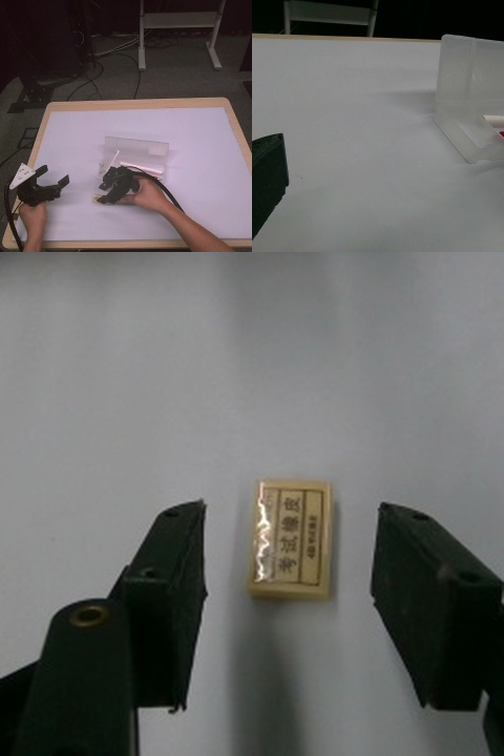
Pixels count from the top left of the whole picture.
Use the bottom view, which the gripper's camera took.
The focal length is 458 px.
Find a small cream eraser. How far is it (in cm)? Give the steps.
Pixel: (290, 551)
Endpoints: (290, 596), (295, 481)
Apparent span = √((295 - 290)² + (596 - 481)²) = 115 px
Real span ≈ 3.3 cm
Distance from the camera = focal length × real span / apparent span = 458 × 3.3 / 115 = 13.1 cm
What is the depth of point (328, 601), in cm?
13.2
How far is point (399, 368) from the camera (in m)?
0.158
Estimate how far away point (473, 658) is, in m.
0.072
